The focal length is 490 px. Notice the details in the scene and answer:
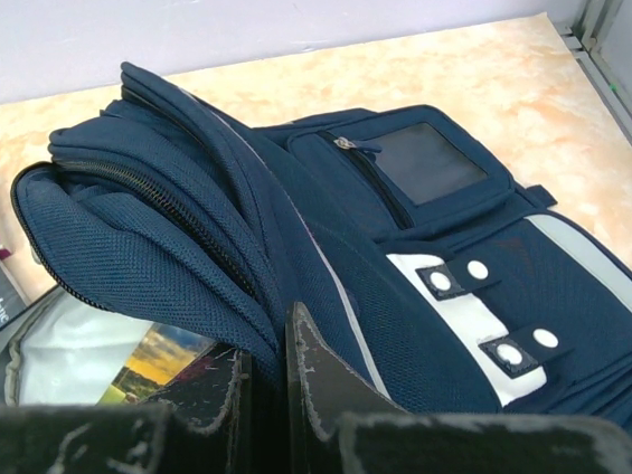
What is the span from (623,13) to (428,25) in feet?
0.710

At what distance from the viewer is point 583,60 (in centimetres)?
58.0

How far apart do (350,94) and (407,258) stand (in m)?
0.267

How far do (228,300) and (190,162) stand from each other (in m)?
0.053

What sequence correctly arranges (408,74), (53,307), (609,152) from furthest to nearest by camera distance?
(408,74) → (609,152) → (53,307)

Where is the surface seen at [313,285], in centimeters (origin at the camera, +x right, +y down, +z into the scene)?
(-0.1, 1.7, 16.4)

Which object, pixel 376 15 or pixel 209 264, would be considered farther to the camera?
pixel 376 15

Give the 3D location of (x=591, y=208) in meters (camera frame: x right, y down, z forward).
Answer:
(0.245, -0.025, 0.444)

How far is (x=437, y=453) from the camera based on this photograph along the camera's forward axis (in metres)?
0.033

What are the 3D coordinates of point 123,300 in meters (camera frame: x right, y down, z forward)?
(-0.047, 0.016, 0.116)

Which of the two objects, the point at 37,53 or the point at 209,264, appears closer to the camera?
the point at 209,264

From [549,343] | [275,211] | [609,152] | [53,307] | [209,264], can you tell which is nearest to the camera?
[209,264]

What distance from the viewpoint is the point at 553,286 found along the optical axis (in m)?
0.361

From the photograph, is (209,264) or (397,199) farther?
(397,199)

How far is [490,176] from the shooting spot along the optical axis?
423 mm

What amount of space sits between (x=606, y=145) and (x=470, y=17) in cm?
23.5

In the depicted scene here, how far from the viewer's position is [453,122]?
1.553ft

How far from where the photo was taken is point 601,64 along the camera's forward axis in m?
0.599

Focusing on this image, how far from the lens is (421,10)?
588 mm

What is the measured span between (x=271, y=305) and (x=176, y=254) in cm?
2.8

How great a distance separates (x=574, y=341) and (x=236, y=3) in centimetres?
48.4

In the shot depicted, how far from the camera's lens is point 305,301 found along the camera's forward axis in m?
0.156

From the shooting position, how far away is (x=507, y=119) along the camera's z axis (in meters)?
0.516
